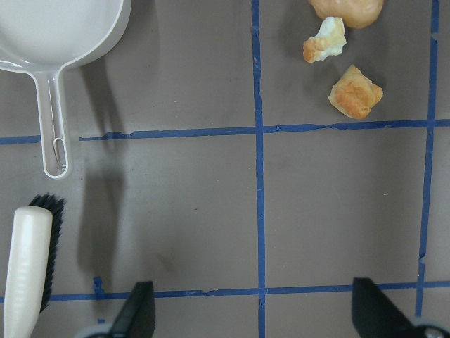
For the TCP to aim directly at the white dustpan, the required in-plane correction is 0.23 metres left and 0.19 metres up.
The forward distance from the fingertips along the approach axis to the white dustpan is 0.27 metres.
